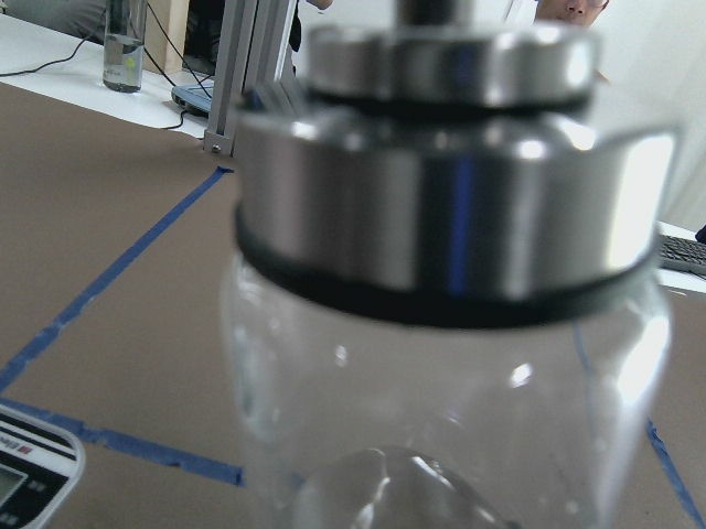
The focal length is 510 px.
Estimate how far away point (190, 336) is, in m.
0.319
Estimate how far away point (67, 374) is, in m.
0.270
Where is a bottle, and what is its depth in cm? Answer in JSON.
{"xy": [124, 49], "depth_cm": 94.8}
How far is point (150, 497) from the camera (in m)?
0.226
